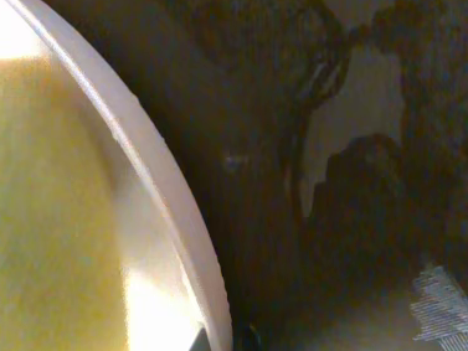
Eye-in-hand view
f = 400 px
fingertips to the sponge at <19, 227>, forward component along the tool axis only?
0.039 meters
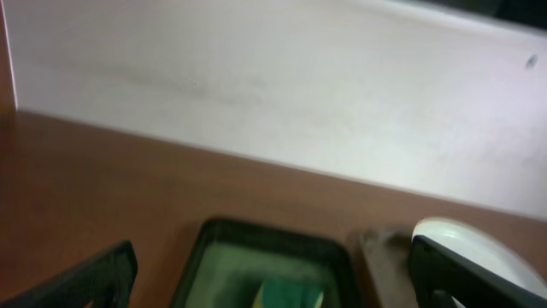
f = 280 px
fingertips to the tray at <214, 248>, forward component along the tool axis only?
0.198 meters
